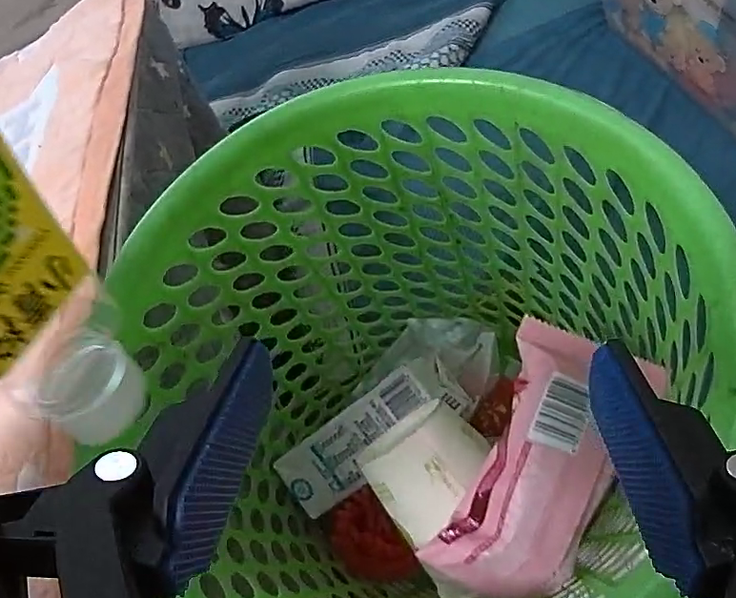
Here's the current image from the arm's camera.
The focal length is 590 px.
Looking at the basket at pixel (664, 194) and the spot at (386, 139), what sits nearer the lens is the basket at pixel (664, 194).
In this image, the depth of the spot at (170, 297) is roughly 27.4 cm.
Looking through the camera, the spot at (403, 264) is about 36.3 cm away.
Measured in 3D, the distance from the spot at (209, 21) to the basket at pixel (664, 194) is 102.3 cm.
